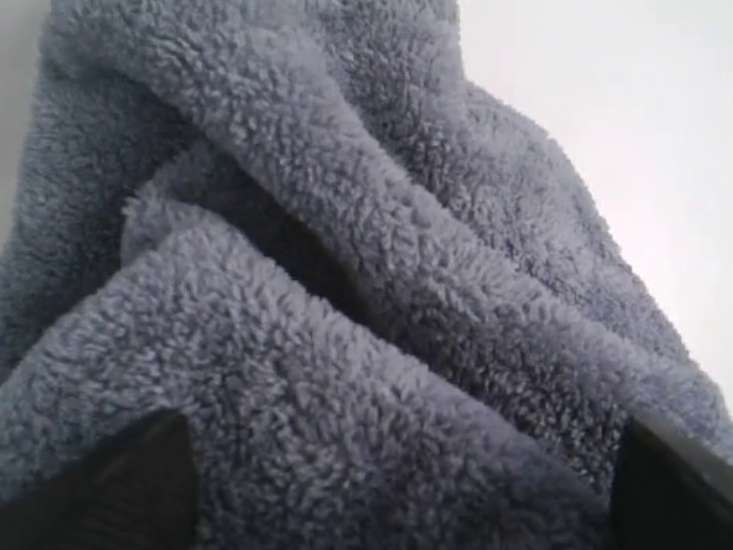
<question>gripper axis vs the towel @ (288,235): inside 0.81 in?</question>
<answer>No</answer>
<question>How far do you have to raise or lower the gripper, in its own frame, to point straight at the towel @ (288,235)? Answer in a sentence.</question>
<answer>For the arm to point straight at the towel @ (288,235), its up/down shift in the gripper's frame is 3.4 cm up.</answer>
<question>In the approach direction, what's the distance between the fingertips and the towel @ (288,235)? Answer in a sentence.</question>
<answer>The approach depth from the fingertips to the towel @ (288,235) is about 4.5 cm.</answer>
